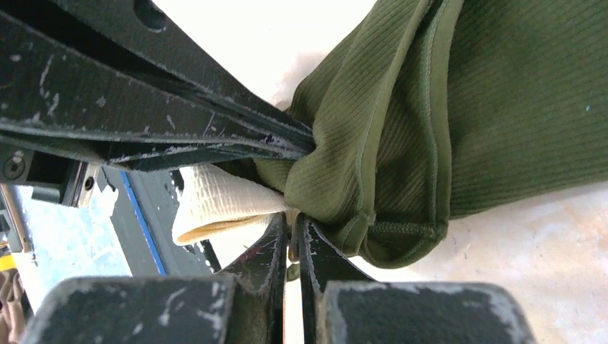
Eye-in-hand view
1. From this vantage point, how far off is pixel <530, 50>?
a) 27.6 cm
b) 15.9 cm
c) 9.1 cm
c
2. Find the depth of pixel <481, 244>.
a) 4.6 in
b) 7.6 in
a
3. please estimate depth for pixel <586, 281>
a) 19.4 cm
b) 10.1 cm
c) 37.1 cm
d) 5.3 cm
b
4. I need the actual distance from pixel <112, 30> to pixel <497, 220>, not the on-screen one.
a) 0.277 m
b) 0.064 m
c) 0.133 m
c
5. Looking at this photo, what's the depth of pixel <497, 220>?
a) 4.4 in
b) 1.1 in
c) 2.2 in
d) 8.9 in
a
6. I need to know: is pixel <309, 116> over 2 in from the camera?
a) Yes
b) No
a
